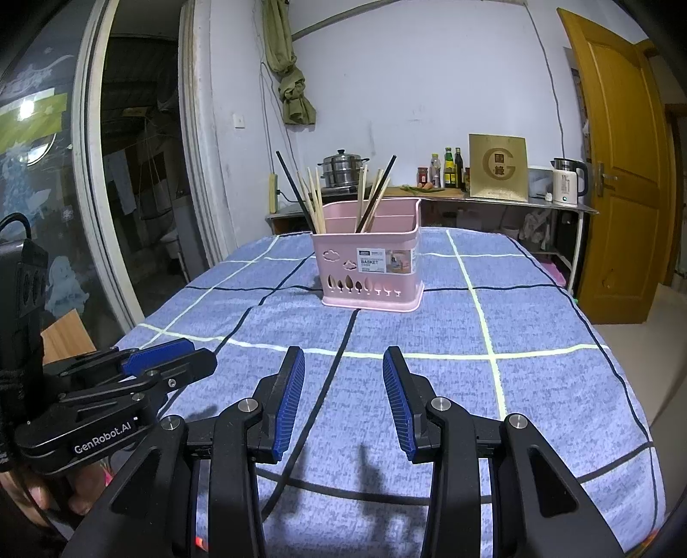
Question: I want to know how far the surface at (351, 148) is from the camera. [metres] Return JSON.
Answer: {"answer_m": 1.60}

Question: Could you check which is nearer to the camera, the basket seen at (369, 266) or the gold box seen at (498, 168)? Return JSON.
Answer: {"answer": "basket"}

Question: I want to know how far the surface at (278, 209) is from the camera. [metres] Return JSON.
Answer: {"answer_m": 1.54}

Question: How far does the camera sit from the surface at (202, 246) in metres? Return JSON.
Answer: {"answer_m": 1.71}

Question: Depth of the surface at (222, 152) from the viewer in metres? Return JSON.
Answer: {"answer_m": 1.11}

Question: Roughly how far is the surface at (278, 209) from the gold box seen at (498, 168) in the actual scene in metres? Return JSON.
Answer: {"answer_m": 1.25}

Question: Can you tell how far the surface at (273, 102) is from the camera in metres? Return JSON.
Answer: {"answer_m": 1.36}

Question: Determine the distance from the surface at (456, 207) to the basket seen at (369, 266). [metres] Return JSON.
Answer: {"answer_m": 1.34}

